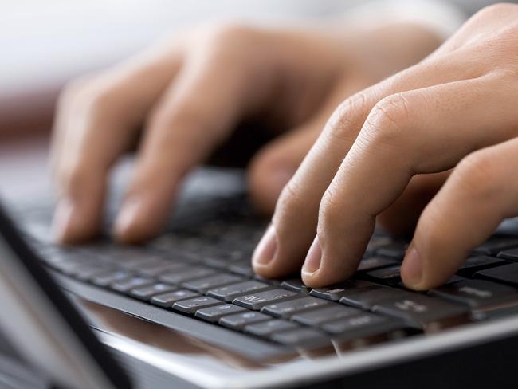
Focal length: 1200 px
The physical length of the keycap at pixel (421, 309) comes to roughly 3 centimeters.
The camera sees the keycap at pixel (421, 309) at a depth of 34 centimeters.
